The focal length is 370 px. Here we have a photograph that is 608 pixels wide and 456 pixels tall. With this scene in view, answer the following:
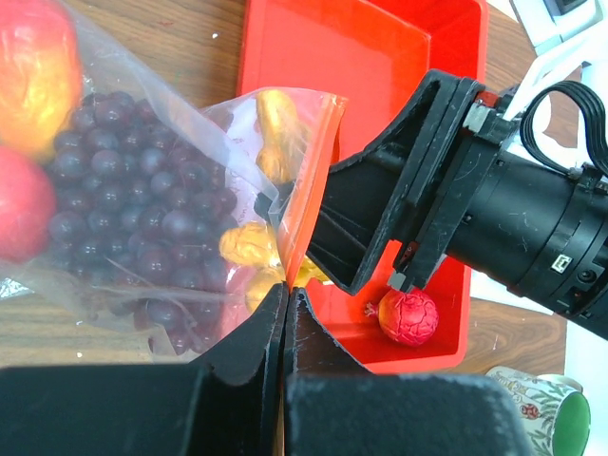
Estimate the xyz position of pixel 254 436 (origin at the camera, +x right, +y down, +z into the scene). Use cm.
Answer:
(-0.9, 3.2, 5.7)

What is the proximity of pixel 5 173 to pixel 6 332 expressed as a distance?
0.118 meters

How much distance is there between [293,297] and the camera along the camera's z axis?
0.126 m

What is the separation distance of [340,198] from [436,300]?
12.59 inches

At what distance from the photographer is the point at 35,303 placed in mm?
278

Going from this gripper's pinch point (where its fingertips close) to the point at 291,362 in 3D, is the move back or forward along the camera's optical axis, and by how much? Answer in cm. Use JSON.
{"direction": "back", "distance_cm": 7.4}

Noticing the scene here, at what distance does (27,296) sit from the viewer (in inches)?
10.87

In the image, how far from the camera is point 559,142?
0.674m

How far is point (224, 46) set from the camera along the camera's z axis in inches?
14.04

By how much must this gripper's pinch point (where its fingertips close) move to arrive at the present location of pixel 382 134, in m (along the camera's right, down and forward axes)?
(0.038, -0.064, 0.004)

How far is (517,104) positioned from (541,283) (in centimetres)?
7.4

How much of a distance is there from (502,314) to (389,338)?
10.16 inches

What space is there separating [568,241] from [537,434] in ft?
1.504

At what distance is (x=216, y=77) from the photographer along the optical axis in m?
0.352

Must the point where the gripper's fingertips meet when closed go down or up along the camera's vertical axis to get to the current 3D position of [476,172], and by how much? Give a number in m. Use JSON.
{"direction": "up", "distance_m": 0.047}

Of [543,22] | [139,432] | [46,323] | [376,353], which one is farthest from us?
[376,353]

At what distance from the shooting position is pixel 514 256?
0.512 ft

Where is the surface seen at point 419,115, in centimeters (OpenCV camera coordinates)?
(4.4, -4.7, 14.9)

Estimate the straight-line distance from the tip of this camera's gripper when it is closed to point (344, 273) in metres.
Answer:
0.041

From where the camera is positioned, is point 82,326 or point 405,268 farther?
point 82,326

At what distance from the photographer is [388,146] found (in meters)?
0.158

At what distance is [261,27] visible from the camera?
29.6 cm

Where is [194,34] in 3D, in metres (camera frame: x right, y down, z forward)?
(-0.108, -0.183, 0.342)

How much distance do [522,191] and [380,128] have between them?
12.55 inches

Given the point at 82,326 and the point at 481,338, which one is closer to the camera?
the point at 82,326

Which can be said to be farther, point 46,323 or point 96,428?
point 46,323

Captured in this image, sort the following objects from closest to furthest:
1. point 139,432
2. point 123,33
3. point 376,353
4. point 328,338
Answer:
point 139,432, point 328,338, point 123,33, point 376,353
